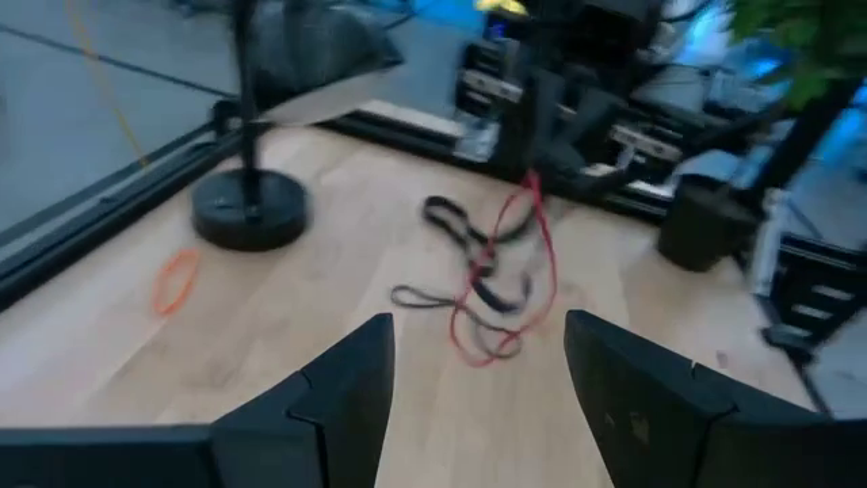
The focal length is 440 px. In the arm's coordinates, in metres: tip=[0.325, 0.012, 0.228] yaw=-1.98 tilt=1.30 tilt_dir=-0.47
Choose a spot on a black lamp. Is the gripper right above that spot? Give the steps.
Black lamp: at (317, 53)
Spot straight below the gripper: below the image
Gap right in the image ~ -0.096 m
Gap up in the image ~ 0.260 m
Image right, in the arm's axes = (cos(yaw), sin(yaw)) = (cos(-1.98), sin(-1.98)) = (-0.398, -0.917)
Image up, in the arm's axes = (-sin(yaw), cos(yaw)) = (0.917, -0.398)
Move = gap right * image right + gap up * image up = -0.096 * (-0.398, -0.917) + 0.260 * (0.917, -0.398) = (0.277, -0.015) m
New position = tip + move = (0.325, 0.012) + (0.277, -0.015) = (0.602, -0.003) m
Length of the move = sqrt(0.277**2 + (-0.015)**2) = 0.277 m
Lined up (within 0.02 m)? 0.277 >= 0.02, so no
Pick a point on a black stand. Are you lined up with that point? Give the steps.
Black stand: at (248, 198)
Spot straight below the gripper: below the image
Gap right in the image ~ -0.178 m
Gap up in the image ~ 0.340 m
Image right, in the arm's axes = (cos(yaw), sin(yaw)) = (cos(-1.98), sin(-1.98)) = (-0.398, -0.917)
Image up, in the arm's axes = (-sin(yaw), cos(yaw)) = (0.917, -0.398)
Move = gap right * image right + gap up * image up = -0.178 * (-0.398, -0.917) + 0.340 * (0.917, -0.398) = (0.383, 0.028) m
New position = tip + move = (0.325, 0.012) + (0.383, 0.028) = (0.708, 0.040) m
Length of the move = sqrt(0.383**2 + 0.028**2) = 0.384 m
Lined up (within 0.02 m)? 0.384 >= 0.02, so no
